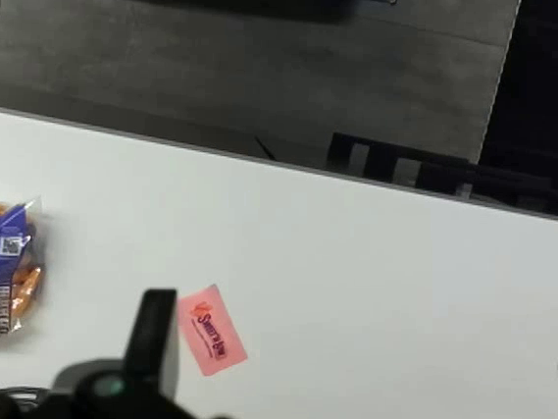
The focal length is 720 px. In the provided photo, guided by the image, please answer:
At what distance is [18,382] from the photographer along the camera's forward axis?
0.517 meters

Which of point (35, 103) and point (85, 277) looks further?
point (35, 103)

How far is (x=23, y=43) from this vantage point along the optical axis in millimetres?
1314

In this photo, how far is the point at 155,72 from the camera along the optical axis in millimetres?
1321

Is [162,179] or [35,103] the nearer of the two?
[162,179]

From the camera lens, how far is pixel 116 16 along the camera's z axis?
1309 mm

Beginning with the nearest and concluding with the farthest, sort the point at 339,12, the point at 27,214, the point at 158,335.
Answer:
1. the point at 158,335
2. the point at 27,214
3. the point at 339,12

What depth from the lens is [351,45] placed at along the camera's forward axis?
4.311ft

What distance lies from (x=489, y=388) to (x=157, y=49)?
3.153ft

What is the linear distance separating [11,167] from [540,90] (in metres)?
1.079

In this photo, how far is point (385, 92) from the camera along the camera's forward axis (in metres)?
1.327

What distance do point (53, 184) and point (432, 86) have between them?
0.957m

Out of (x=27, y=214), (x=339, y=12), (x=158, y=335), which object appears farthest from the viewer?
(x=339, y=12)

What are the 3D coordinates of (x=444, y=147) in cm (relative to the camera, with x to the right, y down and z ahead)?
(30.1, -11.1, 134.6)

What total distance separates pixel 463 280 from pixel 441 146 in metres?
0.848

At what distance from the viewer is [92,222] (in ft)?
1.659

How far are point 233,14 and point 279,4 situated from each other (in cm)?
8.4

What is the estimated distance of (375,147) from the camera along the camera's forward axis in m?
0.835

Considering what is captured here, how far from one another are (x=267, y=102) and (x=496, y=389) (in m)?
0.870

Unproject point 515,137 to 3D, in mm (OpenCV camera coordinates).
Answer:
(426, -128, 1346)

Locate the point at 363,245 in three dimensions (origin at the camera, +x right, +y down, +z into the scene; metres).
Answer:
(0.060, 0.027, 0.522)

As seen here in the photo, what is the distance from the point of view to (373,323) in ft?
1.737

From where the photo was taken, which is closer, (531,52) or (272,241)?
(272,241)
